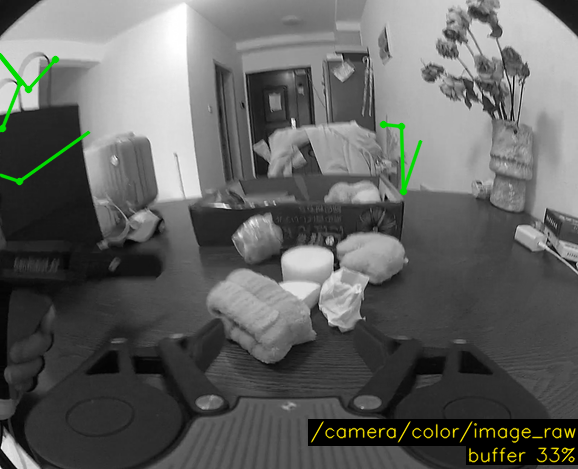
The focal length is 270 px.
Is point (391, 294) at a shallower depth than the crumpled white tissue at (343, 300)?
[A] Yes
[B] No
B
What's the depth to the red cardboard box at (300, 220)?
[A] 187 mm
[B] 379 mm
B
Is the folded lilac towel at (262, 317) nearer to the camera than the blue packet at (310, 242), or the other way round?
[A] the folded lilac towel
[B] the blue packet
A
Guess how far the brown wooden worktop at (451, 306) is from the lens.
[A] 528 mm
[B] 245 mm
B
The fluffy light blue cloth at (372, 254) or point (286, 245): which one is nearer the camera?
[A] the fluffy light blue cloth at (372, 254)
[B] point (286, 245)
A
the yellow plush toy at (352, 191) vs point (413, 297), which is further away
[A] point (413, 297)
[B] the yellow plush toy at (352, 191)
B
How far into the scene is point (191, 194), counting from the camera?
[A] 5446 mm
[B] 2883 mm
B
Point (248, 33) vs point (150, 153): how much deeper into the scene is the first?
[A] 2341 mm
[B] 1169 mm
A
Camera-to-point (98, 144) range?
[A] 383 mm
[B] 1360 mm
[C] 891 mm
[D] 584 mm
D
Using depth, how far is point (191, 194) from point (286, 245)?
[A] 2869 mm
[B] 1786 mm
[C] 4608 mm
A
